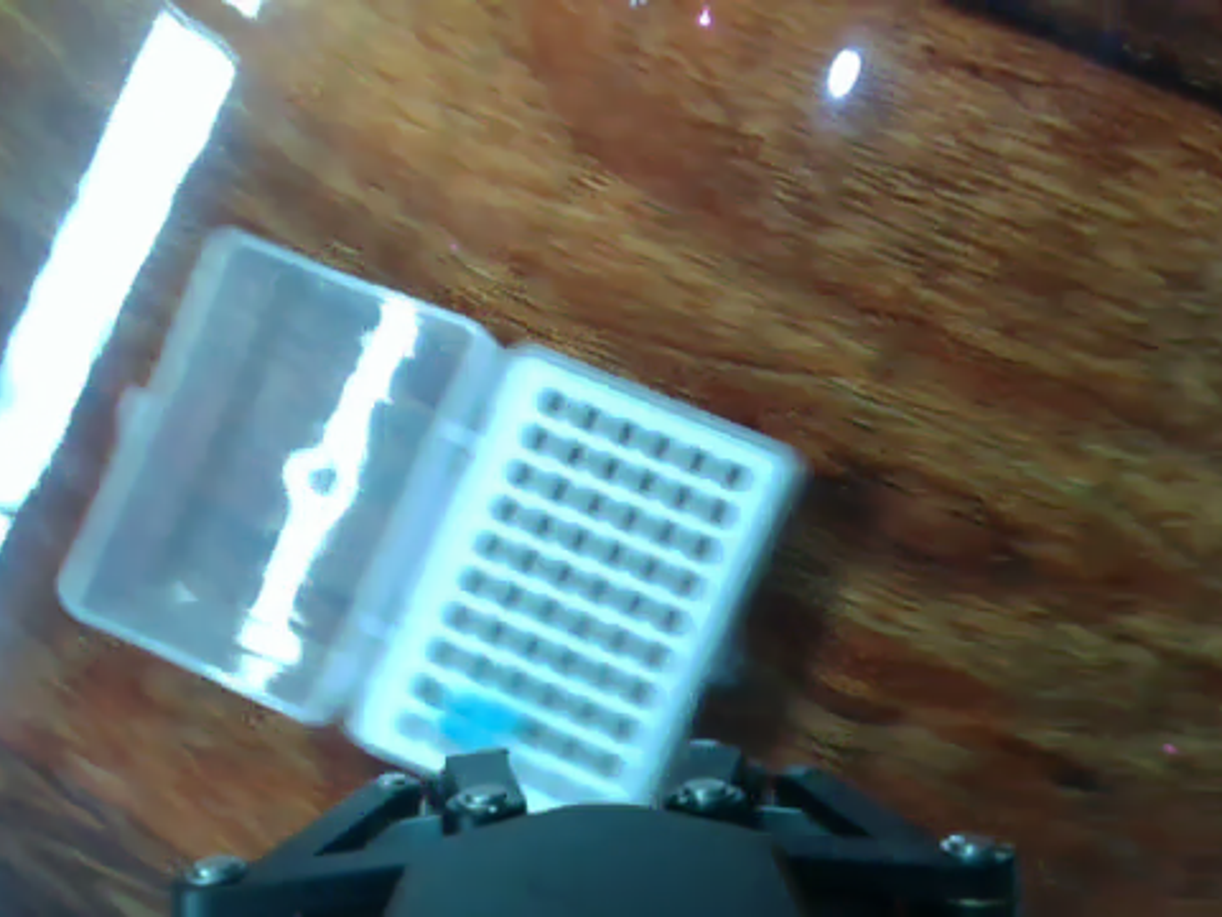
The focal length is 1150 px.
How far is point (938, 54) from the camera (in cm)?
37.0
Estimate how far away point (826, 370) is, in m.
0.370
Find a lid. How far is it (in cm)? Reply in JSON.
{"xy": [299, 424], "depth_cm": 37.2}
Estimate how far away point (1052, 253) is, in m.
0.369
